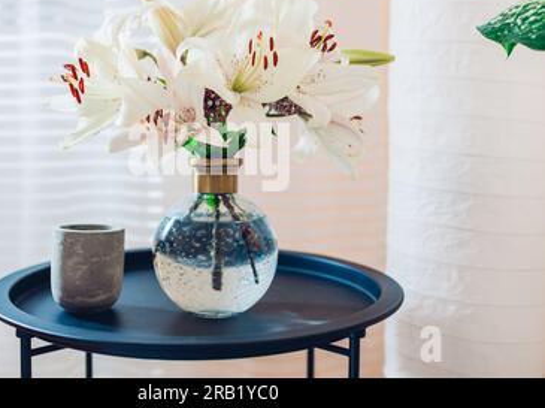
Width across the white lily flower located at (250, 69), please.
Answer:
roughly 128 millimeters
The clear glass vase located at (215, 250) less wide than 310 millimeters? Write 1 for yes and 0 for no.
Answer:
1
For a two-finger grasp, how wide is the gray ceramic cup located at (87, 266)?
Answer:
I'd say 81 millimeters.
